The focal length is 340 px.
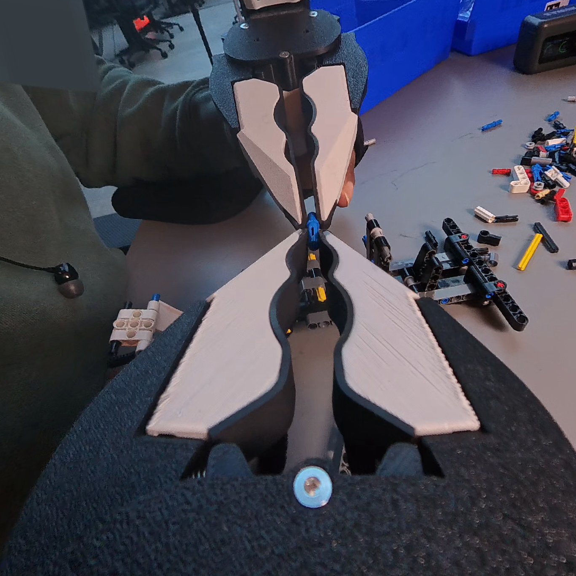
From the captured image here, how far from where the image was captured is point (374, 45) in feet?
1.246

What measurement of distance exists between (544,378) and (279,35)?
25.2cm

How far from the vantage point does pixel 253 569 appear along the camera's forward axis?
0.152ft

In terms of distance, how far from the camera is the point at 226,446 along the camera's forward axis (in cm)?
6.3

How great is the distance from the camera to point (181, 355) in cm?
8.2

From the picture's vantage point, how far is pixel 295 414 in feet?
0.673

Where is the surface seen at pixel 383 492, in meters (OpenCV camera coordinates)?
(0.015, 0.031, 0.052)

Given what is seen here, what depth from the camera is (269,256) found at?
11.6cm

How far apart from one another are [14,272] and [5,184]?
0.182ft

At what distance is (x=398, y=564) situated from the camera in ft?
0.148

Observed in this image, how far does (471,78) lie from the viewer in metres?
0.439

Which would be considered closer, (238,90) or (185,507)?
(185,507)

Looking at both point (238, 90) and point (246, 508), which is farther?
point (238, 90)

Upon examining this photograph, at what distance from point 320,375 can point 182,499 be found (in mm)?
169

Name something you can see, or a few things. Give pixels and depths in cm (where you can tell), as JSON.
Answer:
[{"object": "pin", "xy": [312, 227]}, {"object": "black frame assembly", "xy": [469, 280], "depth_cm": 21.7}]

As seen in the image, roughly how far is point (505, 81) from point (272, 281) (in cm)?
50.1

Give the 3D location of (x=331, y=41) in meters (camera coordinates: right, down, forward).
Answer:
(0.027, -0.144, 0.189)
